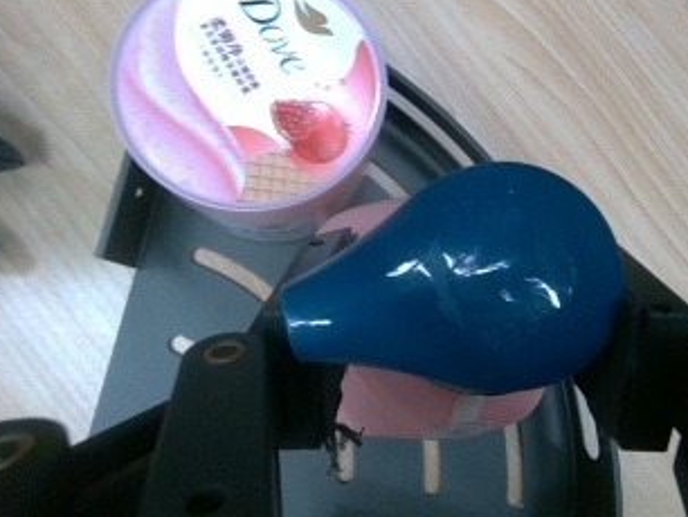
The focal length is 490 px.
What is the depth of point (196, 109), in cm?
16.7
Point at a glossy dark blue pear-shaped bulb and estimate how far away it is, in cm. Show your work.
Position in the image: (468, 297)
Opposite edges: (287, 313), (619, 258)
Size in pixels = √((619 − 287)² + (313 − 258)²) = 337 px
True size ≈ 5.3 cm
Depth = focal length × true size ÷ size in pixels = 490 × 5.3 ÷ 337 = 7.7 cm
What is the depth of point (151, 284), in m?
0.221
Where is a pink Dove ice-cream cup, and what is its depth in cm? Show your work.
Position in the image: (250, 73)
Opposite edges: (130, 18), (365, 159)
Size in pixels = √((365 − 130)² + (159 − 18)²) = 274 px
True size ≈ 9.6 cm
Depth = focal length × true size ÷ size in pixels = 490 × 9.6 ÷ 274 = 17.2 cm
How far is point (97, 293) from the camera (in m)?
0.220
